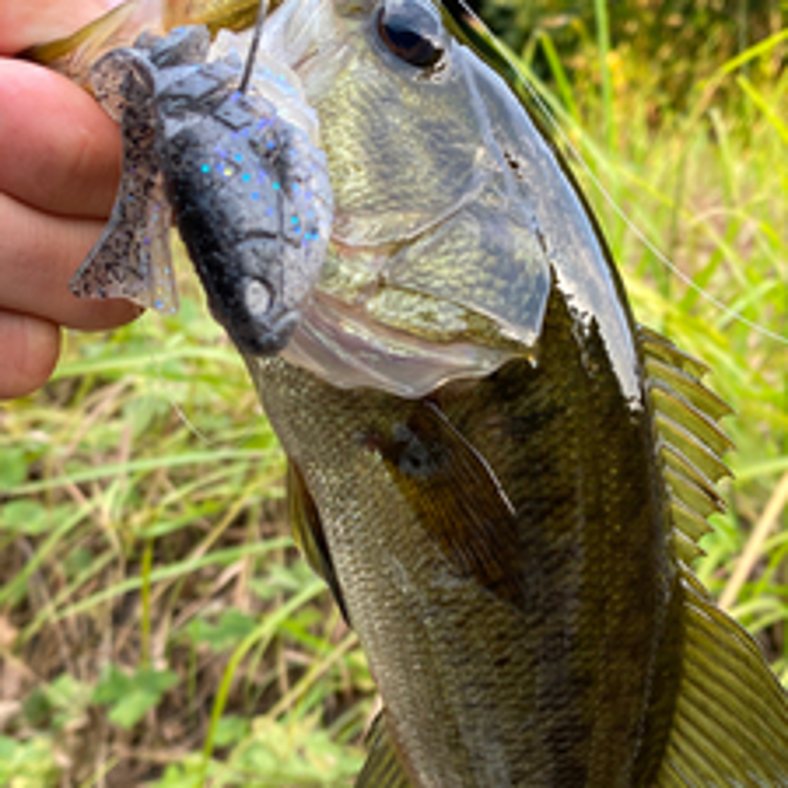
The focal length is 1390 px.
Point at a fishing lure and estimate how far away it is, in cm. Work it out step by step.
Location: (211, 183)
Endpoints: (176, 29), (257, 355)
Size in the image = √((257 − 176)² + (355 − 29)²) = 336 px
True size ≈ 5.2 cm
Depth = focal length × true size ÷ size in the image = 1390 × 5.2 ÷ 336 = 21.5 cm
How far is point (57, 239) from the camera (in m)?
0.279
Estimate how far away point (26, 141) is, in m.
0.256
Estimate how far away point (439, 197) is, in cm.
23.9
